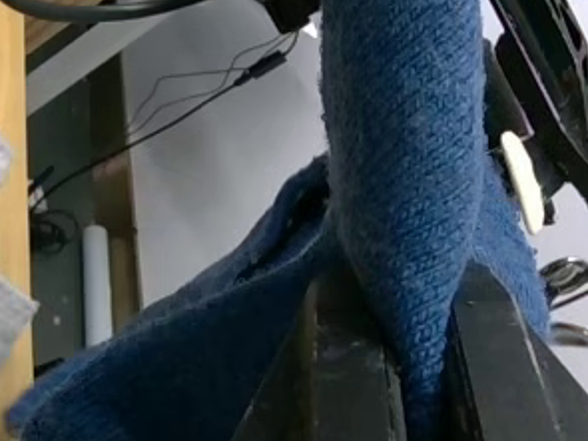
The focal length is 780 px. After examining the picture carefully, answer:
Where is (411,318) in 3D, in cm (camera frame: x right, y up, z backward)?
(1.1, -0.9, -7.1)

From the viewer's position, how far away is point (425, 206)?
7.1 cm

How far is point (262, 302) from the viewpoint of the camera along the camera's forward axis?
9.8cm

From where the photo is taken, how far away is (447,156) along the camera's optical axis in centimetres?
7.0

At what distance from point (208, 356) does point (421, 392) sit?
0.130 ft

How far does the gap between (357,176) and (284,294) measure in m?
0.03

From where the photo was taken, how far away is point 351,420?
6.4cm

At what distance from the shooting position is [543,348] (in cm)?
7.2

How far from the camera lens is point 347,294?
80 millimetres

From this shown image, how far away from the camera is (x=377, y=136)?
0.07m

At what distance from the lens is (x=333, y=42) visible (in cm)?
7.3

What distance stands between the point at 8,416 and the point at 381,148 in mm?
286

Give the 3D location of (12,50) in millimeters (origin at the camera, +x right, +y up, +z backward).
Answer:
(-162, 98, -452)

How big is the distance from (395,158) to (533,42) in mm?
104

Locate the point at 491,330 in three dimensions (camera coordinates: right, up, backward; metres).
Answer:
(0.018, -0.010, -0.071)

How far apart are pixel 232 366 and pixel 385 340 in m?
0.03

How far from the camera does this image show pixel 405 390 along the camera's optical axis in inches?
2.77
